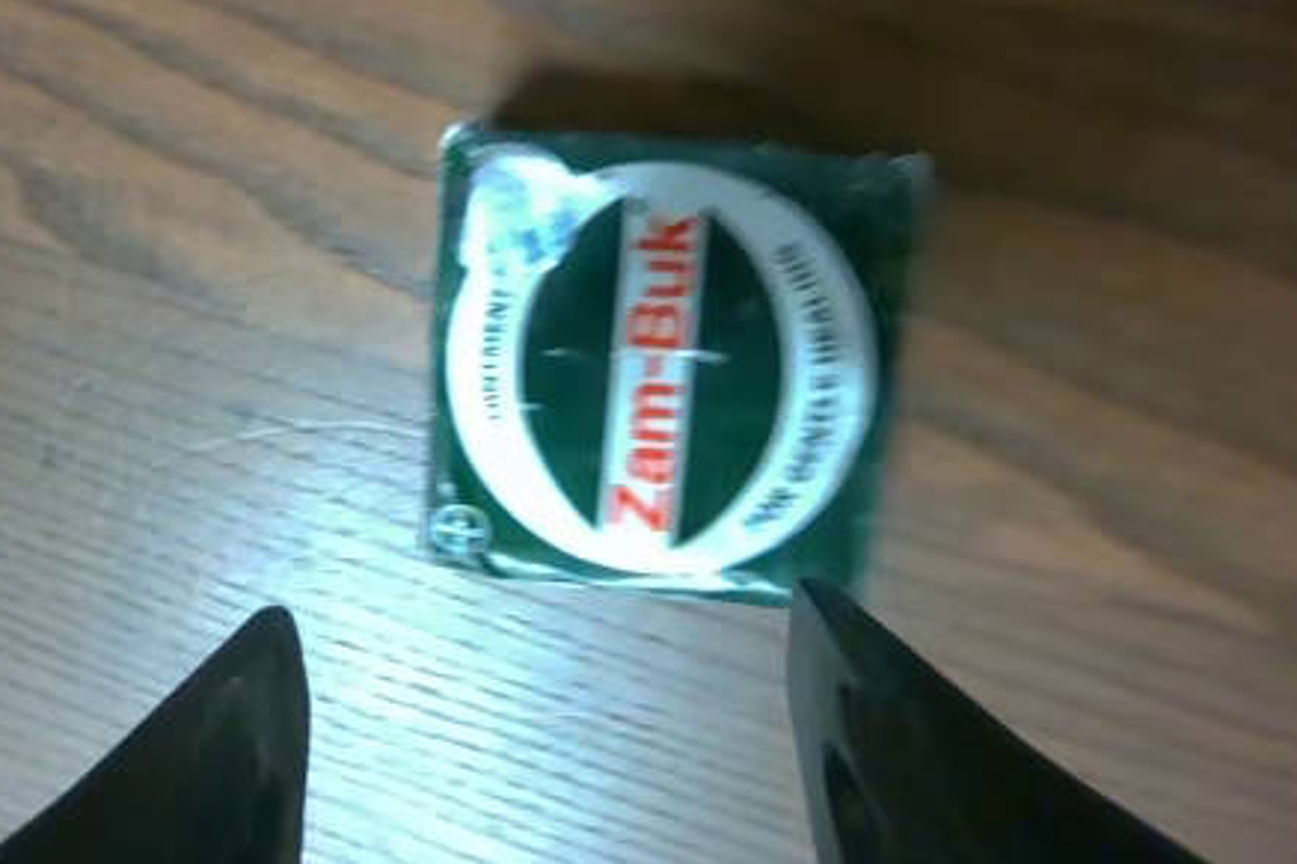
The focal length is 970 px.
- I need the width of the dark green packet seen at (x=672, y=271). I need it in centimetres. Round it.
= 6
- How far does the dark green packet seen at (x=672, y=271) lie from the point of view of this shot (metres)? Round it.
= 0.12
